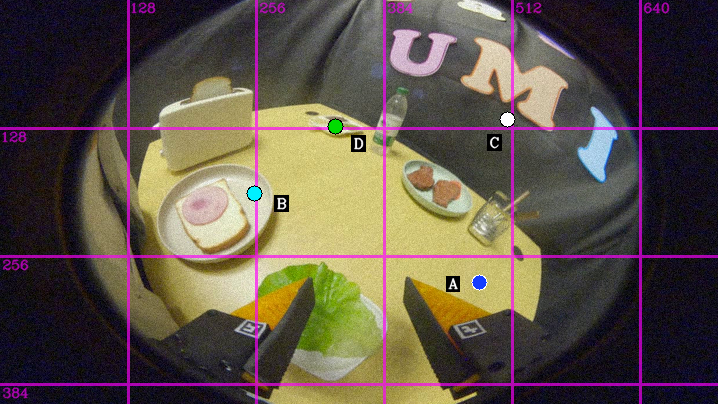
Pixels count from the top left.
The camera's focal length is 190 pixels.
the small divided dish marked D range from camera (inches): 22.6
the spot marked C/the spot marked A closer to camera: spot marked A
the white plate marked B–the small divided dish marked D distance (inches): 15.6
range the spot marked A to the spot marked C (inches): 22.6
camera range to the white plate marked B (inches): 11.8
